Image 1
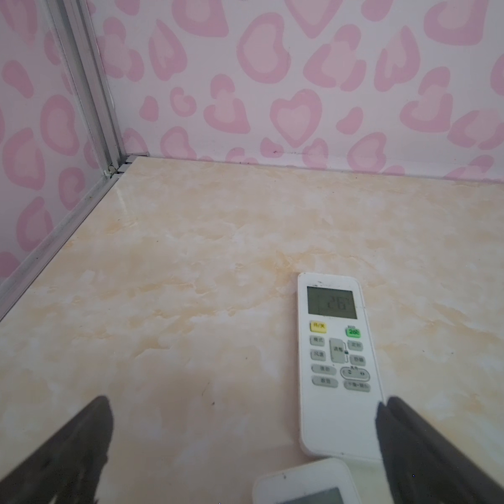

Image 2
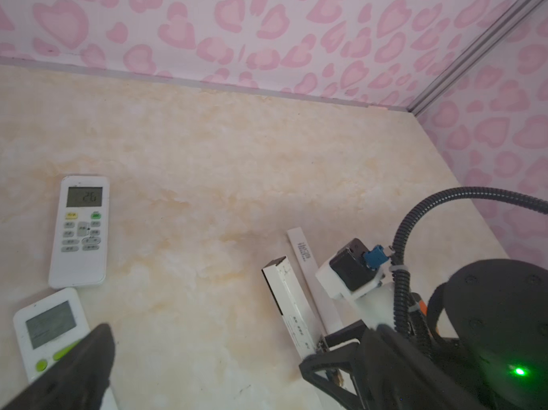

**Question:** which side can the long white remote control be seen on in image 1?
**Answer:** right

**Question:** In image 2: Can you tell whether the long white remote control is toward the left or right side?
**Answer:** left

